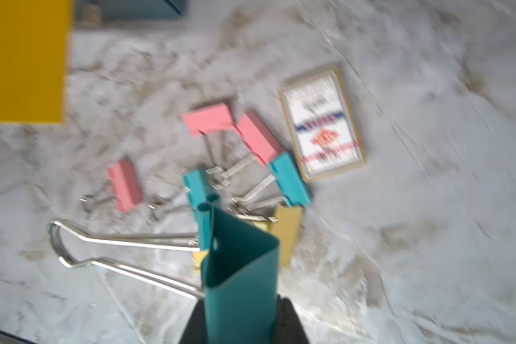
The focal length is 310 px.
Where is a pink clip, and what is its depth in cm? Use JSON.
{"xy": [255, 133], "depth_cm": 30.6}
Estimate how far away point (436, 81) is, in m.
0.279
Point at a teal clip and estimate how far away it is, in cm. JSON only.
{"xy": [282, 167], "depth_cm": 29.9}
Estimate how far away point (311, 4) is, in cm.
31.1
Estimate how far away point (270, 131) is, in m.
0.315
